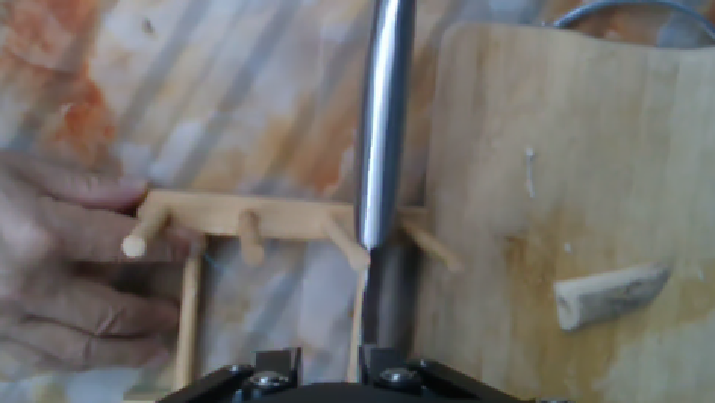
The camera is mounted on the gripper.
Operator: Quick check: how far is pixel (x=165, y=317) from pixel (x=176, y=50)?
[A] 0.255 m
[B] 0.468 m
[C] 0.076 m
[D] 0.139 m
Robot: D
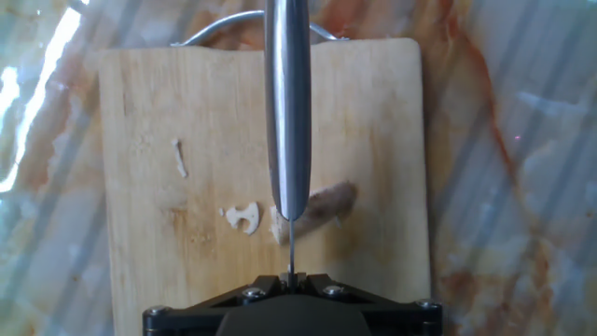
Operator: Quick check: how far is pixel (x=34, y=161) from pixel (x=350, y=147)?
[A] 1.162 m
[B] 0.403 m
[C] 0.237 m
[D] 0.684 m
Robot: C
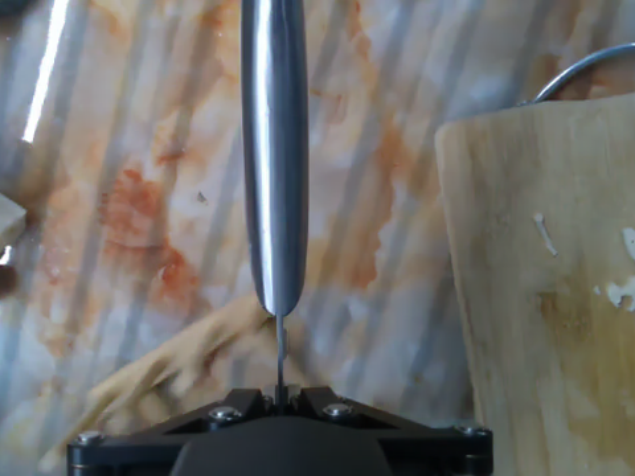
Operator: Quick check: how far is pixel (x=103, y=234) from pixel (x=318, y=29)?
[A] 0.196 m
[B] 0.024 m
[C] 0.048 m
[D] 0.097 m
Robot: A
